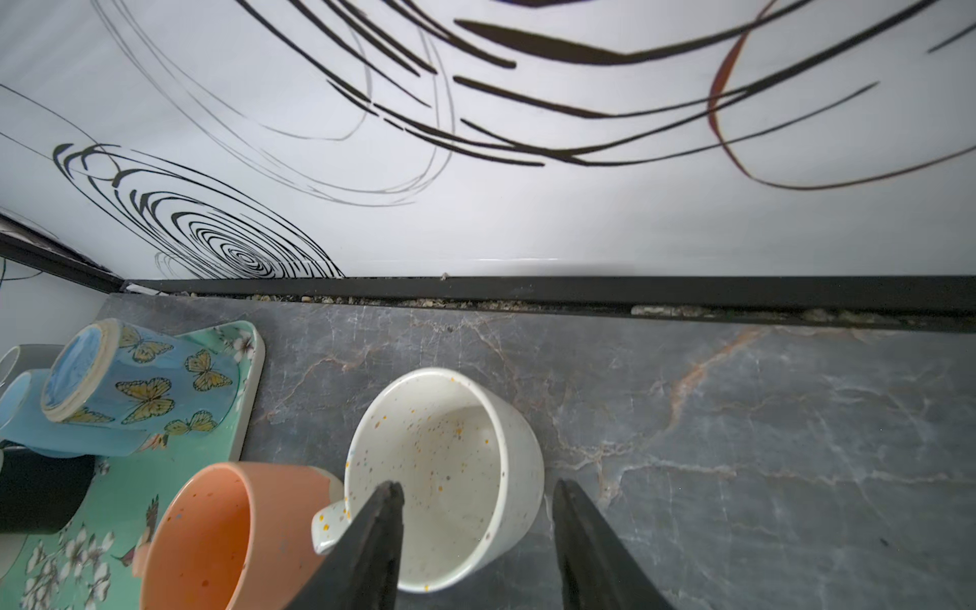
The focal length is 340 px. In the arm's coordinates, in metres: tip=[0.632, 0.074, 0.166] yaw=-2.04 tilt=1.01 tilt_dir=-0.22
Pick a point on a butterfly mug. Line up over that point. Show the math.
Butterfly mug: at (133, 377)
Spot straight below the gripper: (561, 497)
Offset right in the image ≈ -0.333 m
Offset up in the image ≈ 0.088 m
Image right, in the arm's axes = (cos(yaw), sin(yaw)) = (cos(-2.04), sin(-2.04)) = (-0.452, -0.892)
Image up, in the arm's axes = (-sin(yaw), cos(yaw)) = (0.892, -0.452)
Move = offset right * image right + offset up * image up = -0.333 * (-0.452, -0.892) + 0.088 * (0.892, -0.452) = (0.229, 0.257) m
Target = tip + move = (0.632, 0.074) + (0.229, 0.257) = (0.861, 0.331) m
Length of the move = sqrt(0.229^2 + 0.257^2) = 0.344 m
Already lined up (within 0.02 m)? 0.344 >= 0.02, so no
